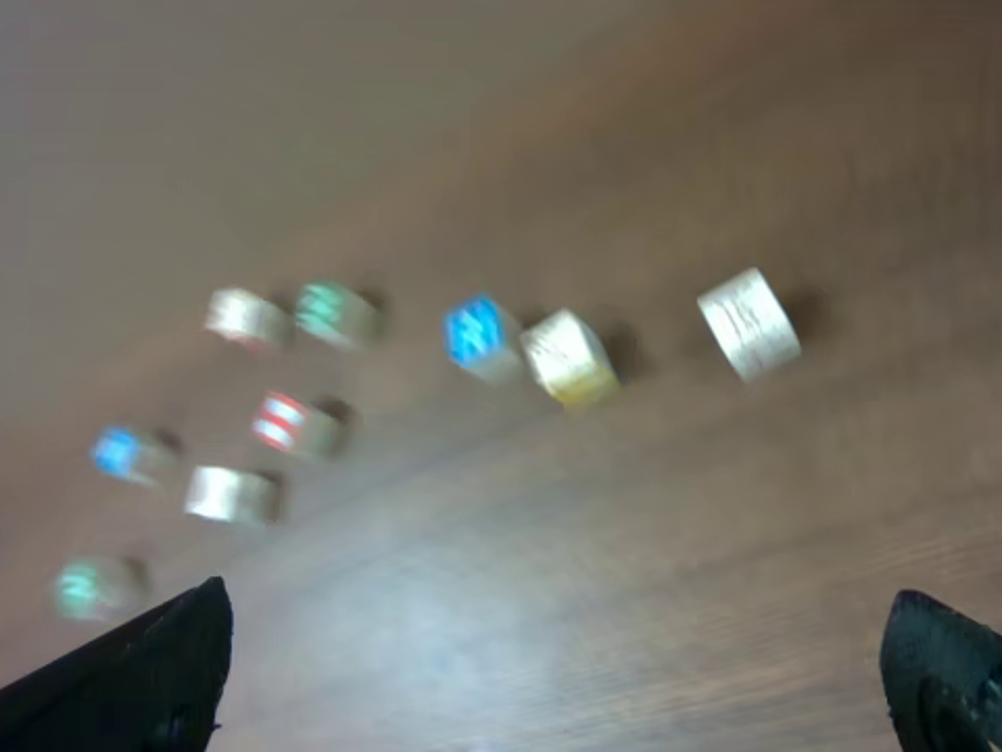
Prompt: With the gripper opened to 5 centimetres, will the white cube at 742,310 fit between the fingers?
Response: yes

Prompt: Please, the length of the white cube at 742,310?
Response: 4.5 centimetres

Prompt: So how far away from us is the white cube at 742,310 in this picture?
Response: 30.1 centimetres

